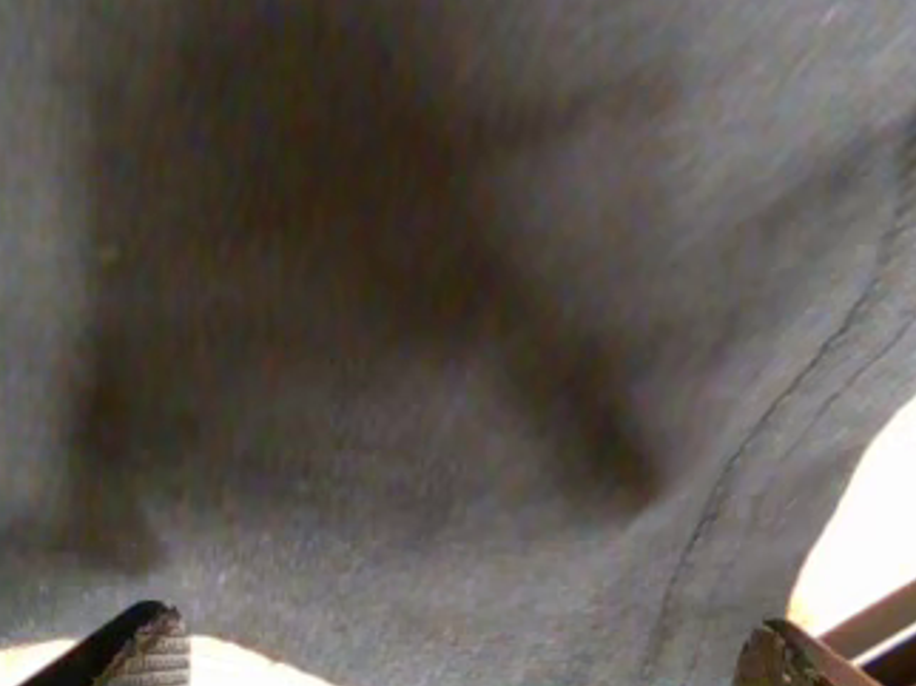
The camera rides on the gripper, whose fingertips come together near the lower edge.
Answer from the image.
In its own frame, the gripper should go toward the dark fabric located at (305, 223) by 15 mm left and 42 mm up.
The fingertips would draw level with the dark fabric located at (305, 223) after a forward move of 12 mm.
